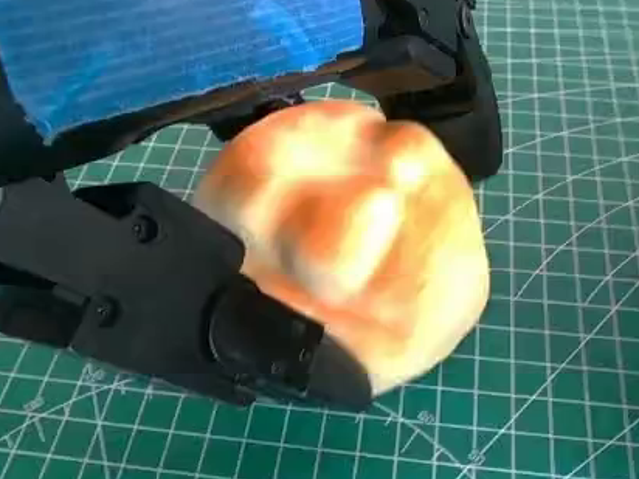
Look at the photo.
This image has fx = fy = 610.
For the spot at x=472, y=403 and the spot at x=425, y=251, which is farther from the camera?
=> the spot at x=472, y=403
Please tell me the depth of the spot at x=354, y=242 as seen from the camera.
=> 12 centimeters
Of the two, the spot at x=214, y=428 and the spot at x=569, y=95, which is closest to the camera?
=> the spot at x=214, y=428
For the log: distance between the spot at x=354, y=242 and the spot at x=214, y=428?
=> 7 centimeters
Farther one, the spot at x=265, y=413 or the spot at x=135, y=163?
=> the spot at x=135, y=163
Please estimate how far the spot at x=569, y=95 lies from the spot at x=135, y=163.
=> 15 centimeters
